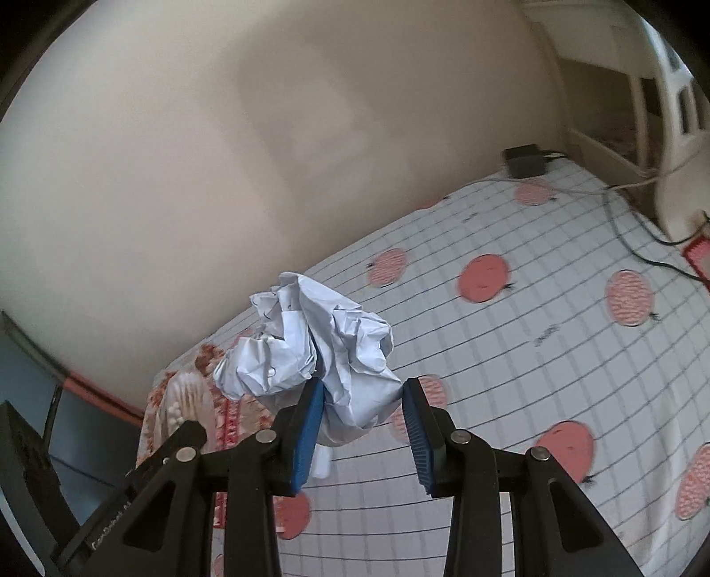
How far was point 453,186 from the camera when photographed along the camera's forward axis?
487mm

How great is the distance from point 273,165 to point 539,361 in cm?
49.8

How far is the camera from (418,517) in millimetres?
191

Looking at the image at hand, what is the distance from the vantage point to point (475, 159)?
44.5cm

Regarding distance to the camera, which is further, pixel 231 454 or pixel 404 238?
pixel 404 238

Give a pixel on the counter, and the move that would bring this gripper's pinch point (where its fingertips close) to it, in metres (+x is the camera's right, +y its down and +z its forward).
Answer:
(533, 377), offset (0.164, 0.030, 0.079)

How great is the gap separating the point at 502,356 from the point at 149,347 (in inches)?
38.48

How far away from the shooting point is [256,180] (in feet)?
1.46

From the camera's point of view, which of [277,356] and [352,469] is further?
[352,469]

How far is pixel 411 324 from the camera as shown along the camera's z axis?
12.76 inches

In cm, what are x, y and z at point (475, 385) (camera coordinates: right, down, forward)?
(11.7, 7.6, 23.9)

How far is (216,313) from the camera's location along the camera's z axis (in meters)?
0.66

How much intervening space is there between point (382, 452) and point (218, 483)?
0.23 meters

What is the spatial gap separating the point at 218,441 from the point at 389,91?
0.57 meters

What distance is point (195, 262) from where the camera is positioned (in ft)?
1.78

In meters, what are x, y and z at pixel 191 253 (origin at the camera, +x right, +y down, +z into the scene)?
(-0.370, -0.121, 0.525)

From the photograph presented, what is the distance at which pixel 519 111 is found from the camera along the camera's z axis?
0.36m

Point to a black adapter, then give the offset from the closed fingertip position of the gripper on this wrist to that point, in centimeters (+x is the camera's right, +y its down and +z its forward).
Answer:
[526, 161], offset (27.1, -26.8, 19.5)

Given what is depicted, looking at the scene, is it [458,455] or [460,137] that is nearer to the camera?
[458,455]
